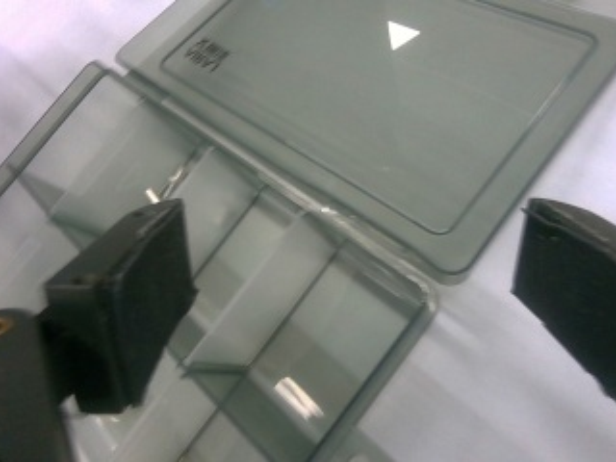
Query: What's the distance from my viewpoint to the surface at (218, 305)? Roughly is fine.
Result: 18 centimeters
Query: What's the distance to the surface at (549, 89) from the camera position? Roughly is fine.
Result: 16 centimeters
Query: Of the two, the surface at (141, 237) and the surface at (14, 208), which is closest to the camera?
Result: the surface at (141, 237)
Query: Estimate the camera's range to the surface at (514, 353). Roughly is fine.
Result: 14 centimeters
